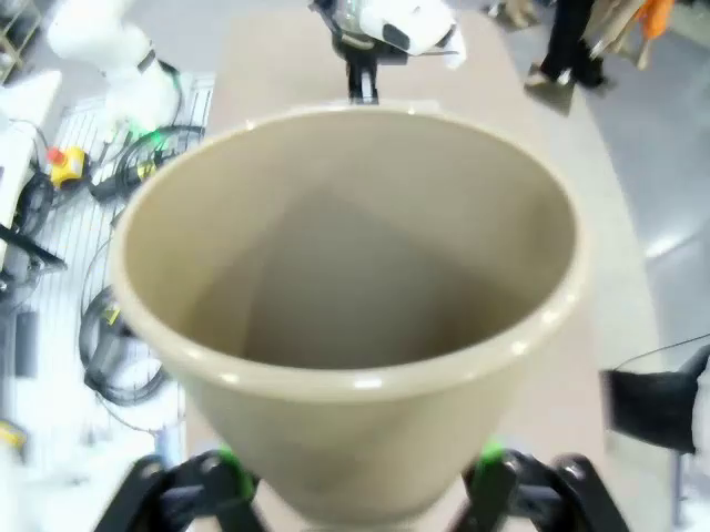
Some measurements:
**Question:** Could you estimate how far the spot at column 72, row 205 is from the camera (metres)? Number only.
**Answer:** 0.716

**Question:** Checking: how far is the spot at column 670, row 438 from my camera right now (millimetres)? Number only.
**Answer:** 667

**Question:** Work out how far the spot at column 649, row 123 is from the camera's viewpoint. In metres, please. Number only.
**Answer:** 1.775

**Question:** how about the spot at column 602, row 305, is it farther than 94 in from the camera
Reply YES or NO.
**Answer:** NO

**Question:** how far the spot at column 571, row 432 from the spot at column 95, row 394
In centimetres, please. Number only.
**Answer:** 78.8

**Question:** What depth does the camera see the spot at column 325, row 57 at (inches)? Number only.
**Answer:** 26.6

